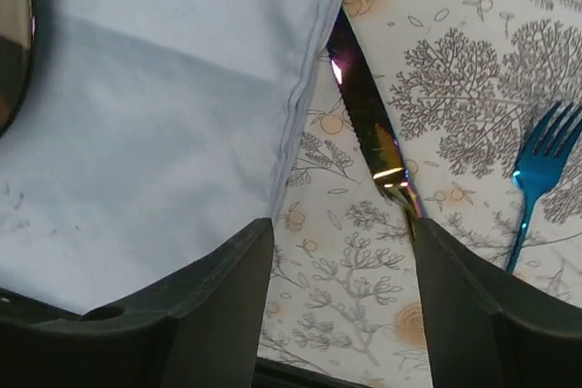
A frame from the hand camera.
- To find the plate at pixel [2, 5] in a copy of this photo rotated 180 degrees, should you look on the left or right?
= right
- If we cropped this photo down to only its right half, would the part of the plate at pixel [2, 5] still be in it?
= no
